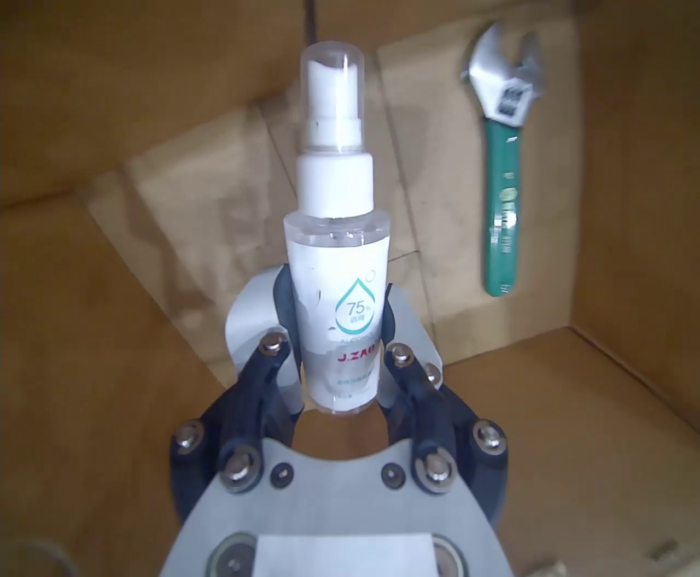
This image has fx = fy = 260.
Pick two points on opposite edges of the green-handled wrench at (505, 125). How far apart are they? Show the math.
Real size: about 14.1 cm
Endpoints: (498, 24), (516, 273)
Size in pixels = sqrt((516 - 498)^2 + (273 - 24)^2) = 250 px
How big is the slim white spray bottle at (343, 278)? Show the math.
Real size: about 14.5 cm
Endpoints: (314, 44), (360, 409)
Size in pixels = sqrt((360 - 314)^2 + (409 - 44)^2) = 368 px
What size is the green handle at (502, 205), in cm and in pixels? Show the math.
Real size: about 10.7 cm
Endpoints: (501, 295), (503, 124)
Size in pixels = sqrt((503 - 501)^2 + (295 - 124)^2) = 171 px
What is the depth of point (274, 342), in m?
0.09
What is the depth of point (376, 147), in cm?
14.3
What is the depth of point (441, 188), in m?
0.16
